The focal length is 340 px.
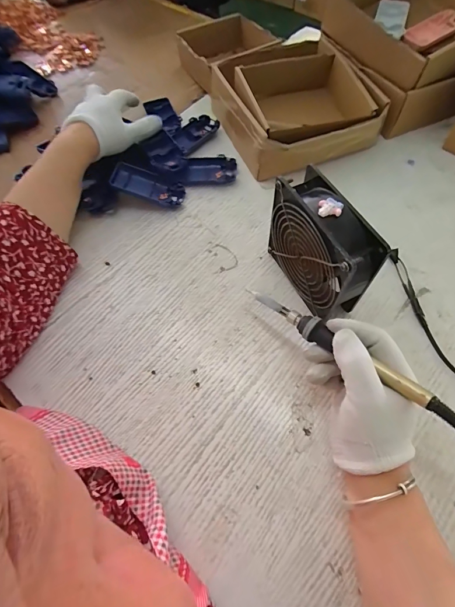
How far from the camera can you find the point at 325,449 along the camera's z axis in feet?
1.032

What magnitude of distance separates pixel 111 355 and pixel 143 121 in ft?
1.042

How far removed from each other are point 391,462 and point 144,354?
0.247 meters

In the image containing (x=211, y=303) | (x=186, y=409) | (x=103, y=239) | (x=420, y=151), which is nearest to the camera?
(x=186, y=409)

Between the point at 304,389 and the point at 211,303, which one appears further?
the point at 211,303

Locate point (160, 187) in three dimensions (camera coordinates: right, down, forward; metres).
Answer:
(-0.093, -0.159, 0.457)

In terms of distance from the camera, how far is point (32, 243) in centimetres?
35.3

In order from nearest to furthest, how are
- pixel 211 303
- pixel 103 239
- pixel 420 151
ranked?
pixel 211 303 < pixel 103 239 < pixel 420 151

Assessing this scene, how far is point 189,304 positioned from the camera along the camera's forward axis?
39.0cm

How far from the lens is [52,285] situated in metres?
0.376

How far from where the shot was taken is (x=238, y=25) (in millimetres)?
615

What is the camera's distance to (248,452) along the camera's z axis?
31.7 centimetres

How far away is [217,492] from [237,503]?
1.9 cm

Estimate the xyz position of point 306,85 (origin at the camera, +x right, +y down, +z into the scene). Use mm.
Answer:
(127, -350, 531)

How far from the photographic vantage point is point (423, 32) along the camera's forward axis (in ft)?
1.658

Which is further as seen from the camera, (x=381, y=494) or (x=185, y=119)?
(x=185, y=119)

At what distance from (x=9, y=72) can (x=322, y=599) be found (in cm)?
74.0

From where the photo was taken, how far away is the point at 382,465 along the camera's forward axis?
0.822 ft

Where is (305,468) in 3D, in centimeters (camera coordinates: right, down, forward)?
(7.1, 15.1, 30.8)

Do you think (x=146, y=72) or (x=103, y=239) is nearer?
(x=103, y=239)

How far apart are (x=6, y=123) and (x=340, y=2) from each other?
0.513 metres

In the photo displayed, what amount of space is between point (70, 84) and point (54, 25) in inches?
6.03

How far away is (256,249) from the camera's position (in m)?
0.425
